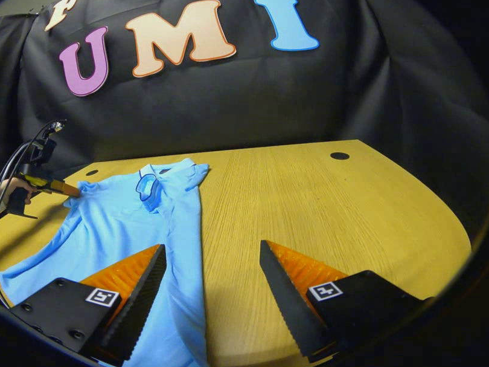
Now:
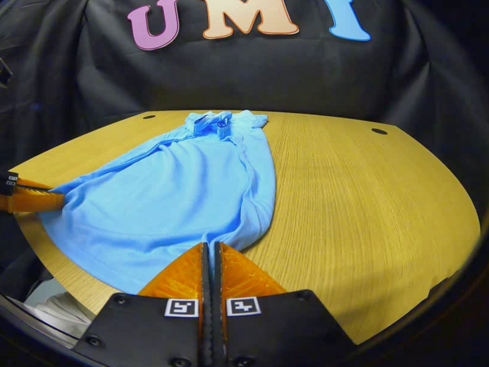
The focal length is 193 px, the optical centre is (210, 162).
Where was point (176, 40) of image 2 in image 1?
[107, 82]
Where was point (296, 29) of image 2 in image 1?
[232, 50]
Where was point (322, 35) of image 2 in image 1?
[262, 51]
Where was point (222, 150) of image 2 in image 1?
[149, 230]
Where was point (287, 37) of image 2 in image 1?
[223, 61]
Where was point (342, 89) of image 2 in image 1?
[294, 111]
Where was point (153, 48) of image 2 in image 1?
[85, 93]
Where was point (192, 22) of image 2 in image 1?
[122, 58]
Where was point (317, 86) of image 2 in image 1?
[265, 114]
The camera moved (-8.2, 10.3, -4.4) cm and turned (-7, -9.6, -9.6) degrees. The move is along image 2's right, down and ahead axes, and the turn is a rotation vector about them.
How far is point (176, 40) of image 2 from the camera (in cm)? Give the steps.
Match in image 1: (107, 82)
Lens distortion: too large to triangulate
Estimated depth ≈ 64.6 cm
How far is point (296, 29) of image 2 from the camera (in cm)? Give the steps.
Match in image 1: (232, 50)
Lens distortion: too large to triangulate
Estimated depth ≈ 48.4 cm
